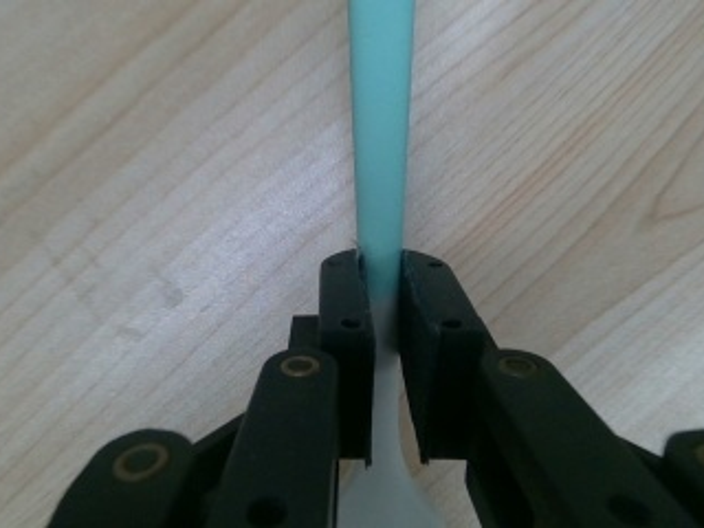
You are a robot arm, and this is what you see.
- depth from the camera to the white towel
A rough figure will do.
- This image doesn't seem to have a white towel in it.
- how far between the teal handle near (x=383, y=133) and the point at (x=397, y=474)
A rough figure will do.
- ~81 millimeters
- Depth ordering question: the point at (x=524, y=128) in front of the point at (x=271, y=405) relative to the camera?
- No
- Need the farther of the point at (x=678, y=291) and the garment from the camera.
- I can't tell, because I don't see any garment.
